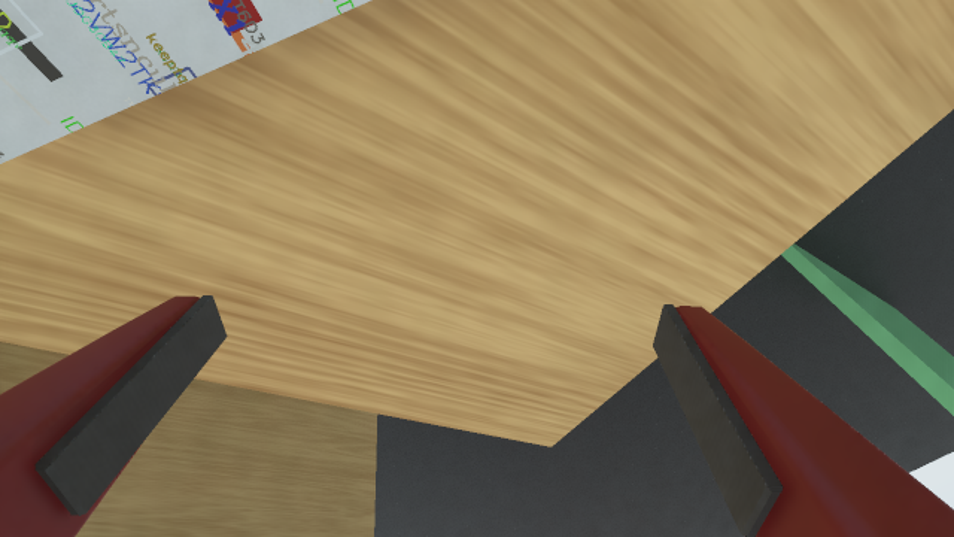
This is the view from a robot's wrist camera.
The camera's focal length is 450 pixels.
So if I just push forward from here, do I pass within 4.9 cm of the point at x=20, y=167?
no
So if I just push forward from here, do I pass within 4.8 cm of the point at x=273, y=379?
no
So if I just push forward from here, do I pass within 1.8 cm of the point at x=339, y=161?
no
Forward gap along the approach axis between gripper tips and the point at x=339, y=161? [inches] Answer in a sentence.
Along where the gripper points, the separation between its tips and the point at x=339, y=161 is 2.3 in.
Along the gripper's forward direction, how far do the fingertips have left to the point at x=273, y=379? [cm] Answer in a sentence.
For the fingertips to be even with the point at x=273, y=379, the arm must advance 6.6 cm.
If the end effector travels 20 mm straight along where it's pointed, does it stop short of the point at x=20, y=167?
yes
